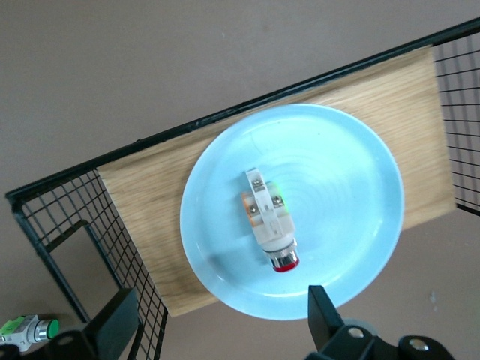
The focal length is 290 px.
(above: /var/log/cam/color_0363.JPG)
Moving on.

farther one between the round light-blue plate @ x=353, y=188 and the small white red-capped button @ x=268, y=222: the round light-blue plate
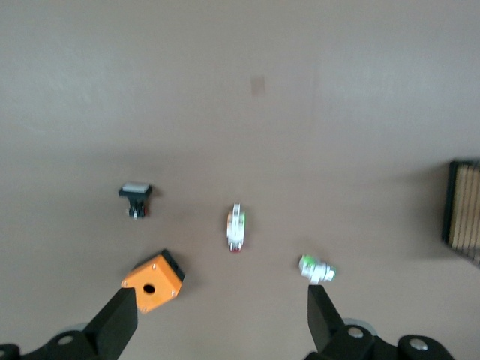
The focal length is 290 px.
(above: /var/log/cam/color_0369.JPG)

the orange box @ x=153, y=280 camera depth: 50.3 cm
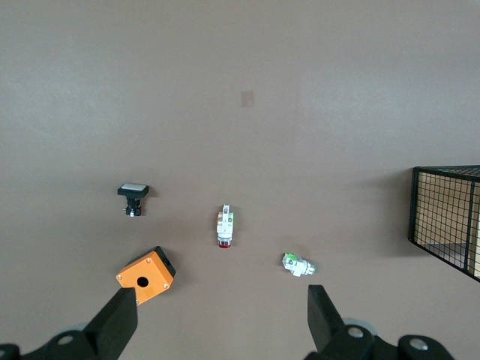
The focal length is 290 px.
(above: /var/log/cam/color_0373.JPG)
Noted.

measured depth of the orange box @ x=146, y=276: 53.8 cm
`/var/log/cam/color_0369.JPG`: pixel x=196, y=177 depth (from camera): 52.4 cm
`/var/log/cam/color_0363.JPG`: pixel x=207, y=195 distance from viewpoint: 23.9 cm
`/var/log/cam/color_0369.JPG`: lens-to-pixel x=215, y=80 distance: 48.4 cm
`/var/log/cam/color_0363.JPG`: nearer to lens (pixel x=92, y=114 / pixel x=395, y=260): pixel x=92, y=114
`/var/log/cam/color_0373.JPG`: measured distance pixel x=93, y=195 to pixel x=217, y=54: 36.8 cm
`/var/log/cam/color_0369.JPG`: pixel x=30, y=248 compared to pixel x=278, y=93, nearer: pixel x=278, y=93
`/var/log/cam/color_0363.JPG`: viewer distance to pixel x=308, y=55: 37.4 cm
